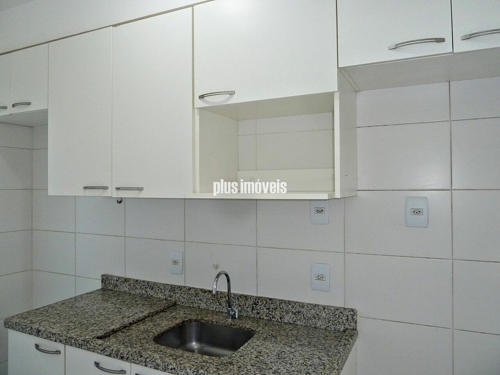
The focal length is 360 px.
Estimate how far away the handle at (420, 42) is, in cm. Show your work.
Edge pixels: (388, 46), (444, 38)
Actual size ≈ 17.3 cm
Size in the image = √((444 - 388)² + (46 - 38)²) = 57 px
Distance from the camera = focal length · actual size / size in the image = 360 · 17.3 / 57 = 109.3 cm
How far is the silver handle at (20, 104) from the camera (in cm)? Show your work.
Edge pixels: (11, 105), (31, 103)
Actual size ≈ 10.0 cm
Size in the image = √((31 - 11)² + (105 - 103)²) = 20 px
Distance from the camera = focal length · actual size / size in the image = 360 · 10.0 / 20 = 180.0 cm
